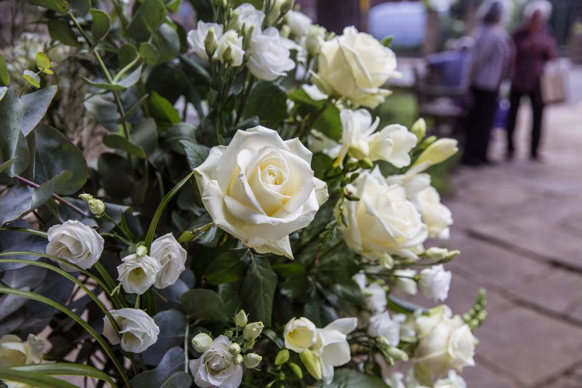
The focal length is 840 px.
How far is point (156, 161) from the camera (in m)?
0.733
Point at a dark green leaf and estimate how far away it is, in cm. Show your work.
Pixel: (58, 159)
Endpoints: (37, 125), (78, 190)
Apparent size = √((78 - 37)² + (190 - 125)²) = 77 px
Physical size ≈ 6.2 cm
Depth = focal length · physical size / apparent size = 840 · 6.2 / 77 = 67.6 cm
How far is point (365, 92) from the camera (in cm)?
76.4
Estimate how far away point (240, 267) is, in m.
0.666
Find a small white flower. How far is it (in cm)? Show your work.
Pixel: (74, 245)
Endpoints: (47, 233), (100, 254)
Apparent size = √((100 - 47)² + (254 - 233)²) = 57 px
Physical size ≈ 4.1 cm
Depth = focal length · physical size / apparent size = 840 · 4.1 / 57 = 60.4 cm
